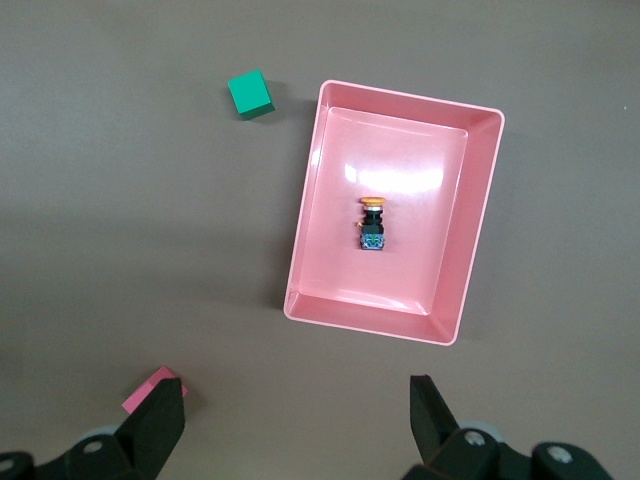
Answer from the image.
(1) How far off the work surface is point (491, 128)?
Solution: roughly 3.0 in
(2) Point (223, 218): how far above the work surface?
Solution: roughly 0.0 in
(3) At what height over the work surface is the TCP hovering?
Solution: roughly 17.8 in
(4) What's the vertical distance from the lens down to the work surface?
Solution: roughly 23.9 in
